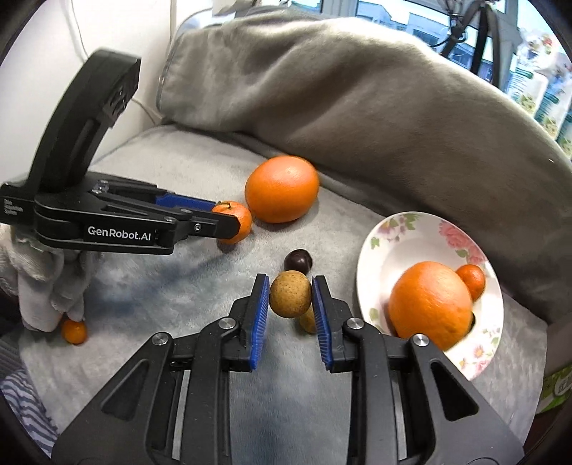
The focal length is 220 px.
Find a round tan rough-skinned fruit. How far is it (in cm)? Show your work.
Position in the image: (290, 289)
Edge pixels: (290, 270), (290, 318)
Size in pixels = 318 - 270 = 48 px
True size ≈ 2.8 cm
Distance from the camera = focal length * true size / size in pixels = 220 * 2.8 / 48 = 12.8 cm
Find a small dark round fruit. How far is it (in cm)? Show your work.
Position in the image: (299, 260)
Edge pixels: (285, 258), (312, 263)
Size in pixels = sqrt((312 - 285)^2 + (263 - 258)^2) = 27 px
True size ≈ 2.3 cm
Distance from the camera = focal length * true size / size in pixels = 220 * 2.3 / 27 = 18.7 cm
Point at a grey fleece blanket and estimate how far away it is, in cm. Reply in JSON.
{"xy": [289, 409], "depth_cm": 11.1}
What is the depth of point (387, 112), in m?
0.172
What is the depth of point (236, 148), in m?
0.307
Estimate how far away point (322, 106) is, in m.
0.217
